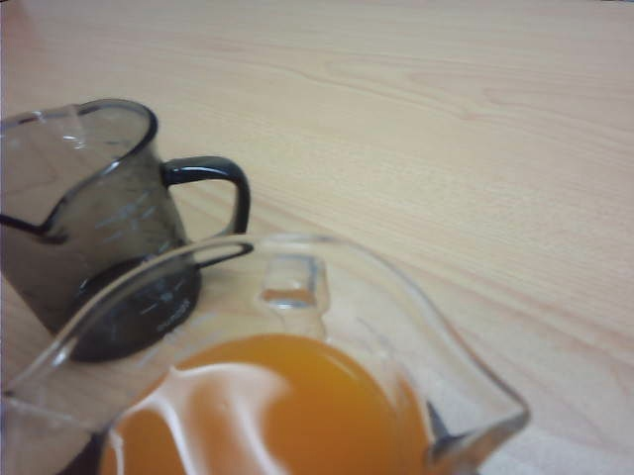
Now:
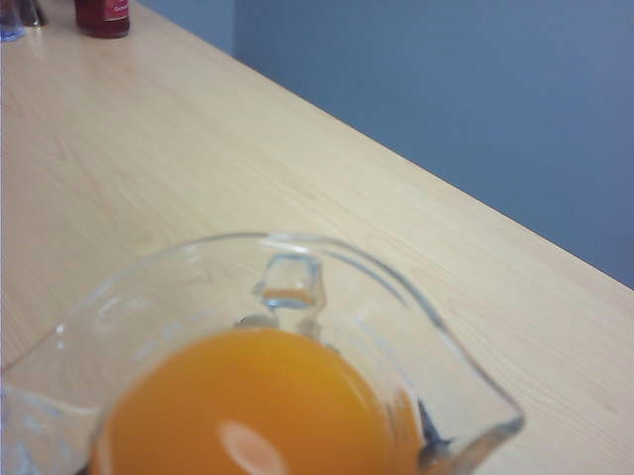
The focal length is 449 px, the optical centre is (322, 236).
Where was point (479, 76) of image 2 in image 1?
out of view
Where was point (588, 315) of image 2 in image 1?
out of view
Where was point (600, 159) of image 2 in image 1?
out of view
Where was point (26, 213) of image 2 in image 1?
out of view
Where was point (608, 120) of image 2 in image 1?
out of view
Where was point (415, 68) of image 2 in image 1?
out of view
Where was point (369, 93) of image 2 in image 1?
hidden
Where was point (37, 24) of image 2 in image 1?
out of view
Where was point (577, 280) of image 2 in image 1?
out of view
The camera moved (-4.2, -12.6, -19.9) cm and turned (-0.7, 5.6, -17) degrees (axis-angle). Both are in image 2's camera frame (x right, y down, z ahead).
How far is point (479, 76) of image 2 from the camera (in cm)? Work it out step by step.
Match in image 1: out of view, so can't triangulate
Depth ~ 156.7 cm
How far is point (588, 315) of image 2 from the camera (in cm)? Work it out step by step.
Match in image 1: out of view, so can't triangulate
Depth ~ 48.8 cm
